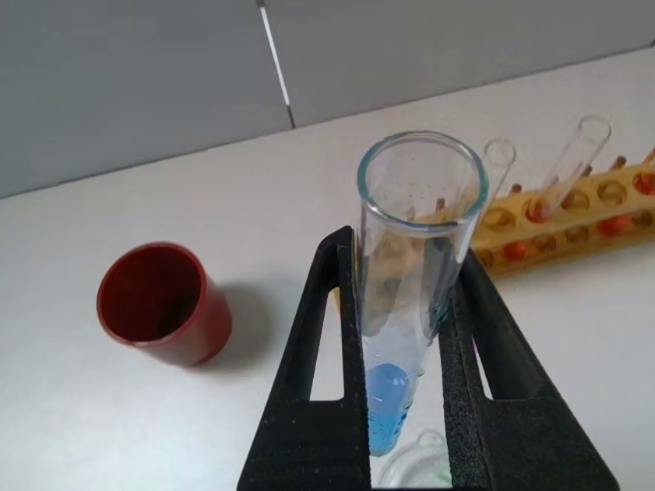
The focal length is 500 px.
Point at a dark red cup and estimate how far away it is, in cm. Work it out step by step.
Pixel: (161, 300)
Edges: (105, 274), (231, 329)
Span in pixels = sqrt((231 - 105)^2 + (329 - 274)^2) = 137 px
Physical span ≈ 10.8 cm
Depth = focal length * physical span / span in pixels = 500 * 10.8 / 137 = 39.4 cm
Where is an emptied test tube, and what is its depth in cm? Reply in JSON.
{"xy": [591, 137], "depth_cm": 28.4}
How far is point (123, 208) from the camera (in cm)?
51.7
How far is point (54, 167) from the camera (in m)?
0.508
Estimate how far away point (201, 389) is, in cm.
42.9
